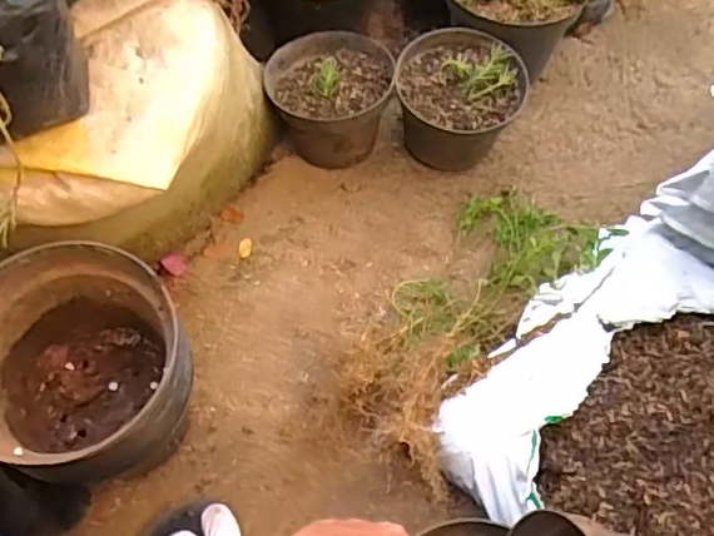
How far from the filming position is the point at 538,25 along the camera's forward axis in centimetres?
83.7

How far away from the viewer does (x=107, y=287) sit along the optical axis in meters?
0.615

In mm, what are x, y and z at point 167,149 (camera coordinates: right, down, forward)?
(-164, -102, 617)

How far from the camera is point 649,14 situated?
39.55 inches

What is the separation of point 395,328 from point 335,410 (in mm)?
101

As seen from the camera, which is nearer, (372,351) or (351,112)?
(372,351)

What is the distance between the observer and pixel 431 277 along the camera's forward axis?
80.3cm

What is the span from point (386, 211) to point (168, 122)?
0.986 feet

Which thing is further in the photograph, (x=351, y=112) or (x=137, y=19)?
(x=351, y=112)

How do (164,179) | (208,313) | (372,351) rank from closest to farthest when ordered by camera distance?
1. (164,179)
2. (372,351)
3. (208,313)

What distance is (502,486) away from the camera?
0.636 metres

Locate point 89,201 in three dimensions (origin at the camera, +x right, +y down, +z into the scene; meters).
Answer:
(-0.225, -0.056, 0.603)

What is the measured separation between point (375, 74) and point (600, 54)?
0.344m

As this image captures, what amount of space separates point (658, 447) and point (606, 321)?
13.9cm

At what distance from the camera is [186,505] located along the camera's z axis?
27.13 inches

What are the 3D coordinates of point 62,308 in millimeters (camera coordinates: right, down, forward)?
(-265, 37, 644)

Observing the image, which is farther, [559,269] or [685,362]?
[559,269]

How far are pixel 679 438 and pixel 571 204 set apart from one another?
1.061 ft

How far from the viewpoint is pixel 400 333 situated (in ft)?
2.364

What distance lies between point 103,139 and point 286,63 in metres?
0.292

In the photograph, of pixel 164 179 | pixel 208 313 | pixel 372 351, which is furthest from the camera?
pixel 208 313

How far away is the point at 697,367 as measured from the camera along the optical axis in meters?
0.664

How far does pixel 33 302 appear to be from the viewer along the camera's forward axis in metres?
0.605
